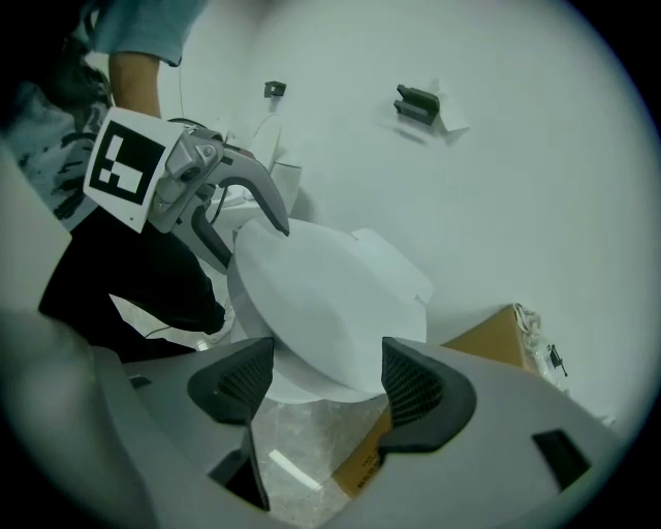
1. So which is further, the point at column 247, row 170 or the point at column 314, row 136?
the point at column 314, row 136
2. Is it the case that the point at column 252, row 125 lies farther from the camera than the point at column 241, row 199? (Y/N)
Y
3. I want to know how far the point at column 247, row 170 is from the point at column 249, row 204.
approximately 72.3 centimeters
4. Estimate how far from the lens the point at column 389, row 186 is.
approximately 67.4 centimeters
